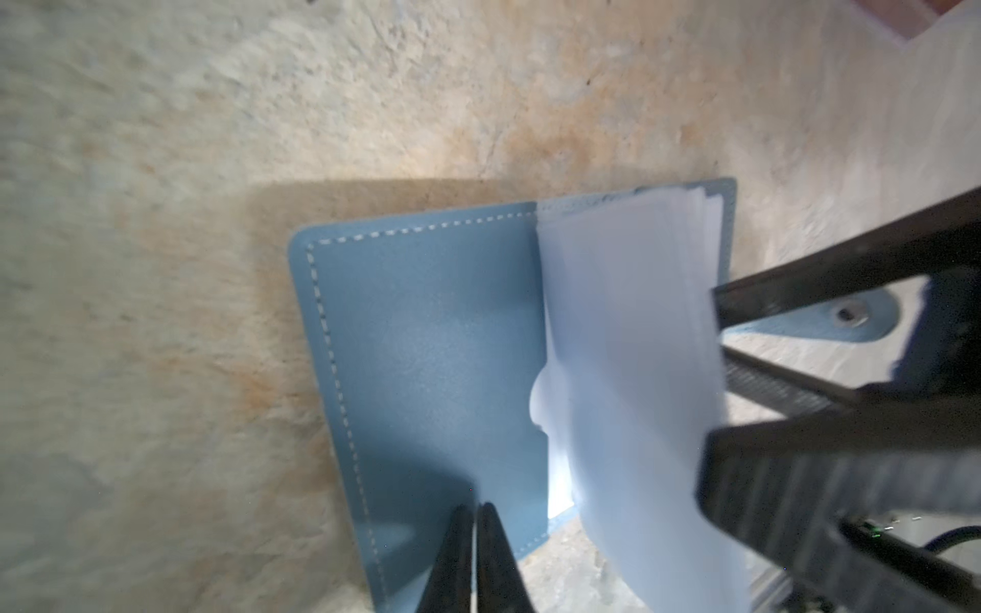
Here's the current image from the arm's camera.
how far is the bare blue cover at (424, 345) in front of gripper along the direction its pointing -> 0.012 m.
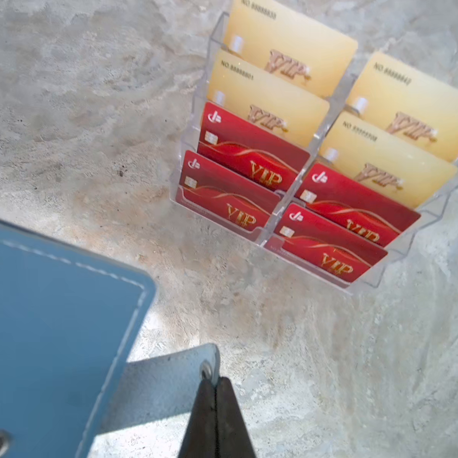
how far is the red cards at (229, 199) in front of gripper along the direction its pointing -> 0.159 m.
